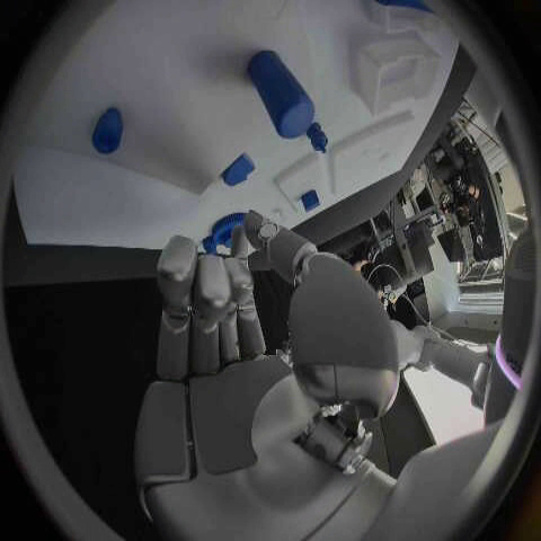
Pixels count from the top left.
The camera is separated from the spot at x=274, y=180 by 15.5 cm.
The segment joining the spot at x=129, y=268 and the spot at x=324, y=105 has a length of 30.8 cm.
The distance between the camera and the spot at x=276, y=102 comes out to 4.1 cm.
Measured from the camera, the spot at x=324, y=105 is 8.5 cm away.
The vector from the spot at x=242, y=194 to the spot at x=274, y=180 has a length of 3.6 cm.
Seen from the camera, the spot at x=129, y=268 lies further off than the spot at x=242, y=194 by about 3.5 cm.
